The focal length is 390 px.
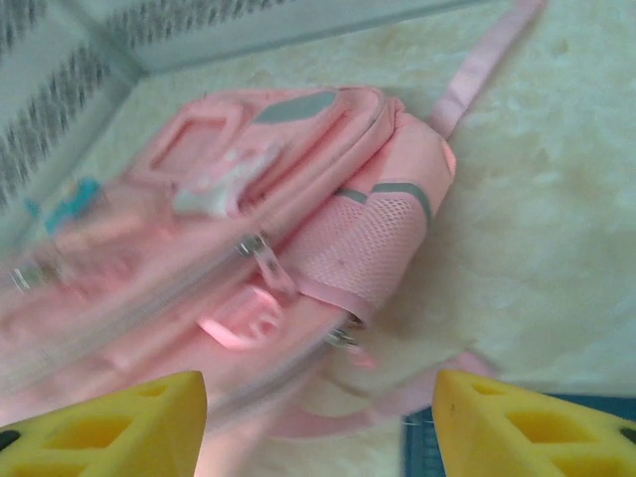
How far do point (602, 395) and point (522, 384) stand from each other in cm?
3.7

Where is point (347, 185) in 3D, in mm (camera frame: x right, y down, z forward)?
(19, -37, 274)

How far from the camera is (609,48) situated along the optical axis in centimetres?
29.6

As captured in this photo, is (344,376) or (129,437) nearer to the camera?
(129,437)

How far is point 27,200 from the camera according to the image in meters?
0.70

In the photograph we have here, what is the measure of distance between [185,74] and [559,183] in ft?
2.08

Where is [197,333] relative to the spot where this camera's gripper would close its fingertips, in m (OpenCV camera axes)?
(-0.066, 0.015, 0.113)

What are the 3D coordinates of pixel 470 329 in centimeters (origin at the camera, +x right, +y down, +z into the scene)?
(9.4, 5.7, 24.2)

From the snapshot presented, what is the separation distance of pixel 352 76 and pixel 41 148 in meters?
0.61

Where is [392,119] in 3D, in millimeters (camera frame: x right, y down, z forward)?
(55, -90, 295)

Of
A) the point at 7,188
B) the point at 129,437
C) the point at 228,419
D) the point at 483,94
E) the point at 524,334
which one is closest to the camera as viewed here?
the point at 129,437

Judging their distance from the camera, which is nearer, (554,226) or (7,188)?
(554,226)

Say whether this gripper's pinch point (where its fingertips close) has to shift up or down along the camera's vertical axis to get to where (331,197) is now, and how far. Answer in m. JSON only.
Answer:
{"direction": "up", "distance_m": 0.064}

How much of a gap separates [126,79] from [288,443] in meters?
0.81

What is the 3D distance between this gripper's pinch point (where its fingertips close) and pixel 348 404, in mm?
178

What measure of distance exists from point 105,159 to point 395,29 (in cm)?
50.7

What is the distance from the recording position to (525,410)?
0.232 feet

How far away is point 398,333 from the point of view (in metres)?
0.26

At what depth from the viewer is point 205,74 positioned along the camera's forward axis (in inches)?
25.20

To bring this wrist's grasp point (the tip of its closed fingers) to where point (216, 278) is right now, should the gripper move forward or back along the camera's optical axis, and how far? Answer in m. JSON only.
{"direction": "forward", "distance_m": 0.118}

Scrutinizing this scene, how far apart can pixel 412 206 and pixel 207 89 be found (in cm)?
48.4

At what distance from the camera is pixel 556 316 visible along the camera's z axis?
0.731 ft

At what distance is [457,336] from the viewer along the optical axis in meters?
0.24

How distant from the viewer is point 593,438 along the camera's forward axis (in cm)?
6.2

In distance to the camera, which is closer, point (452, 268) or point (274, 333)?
point (274, 333)

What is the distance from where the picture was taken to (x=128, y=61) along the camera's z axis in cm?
78.5

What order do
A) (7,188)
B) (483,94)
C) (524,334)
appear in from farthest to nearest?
(7,188), (483,94), (524,334)
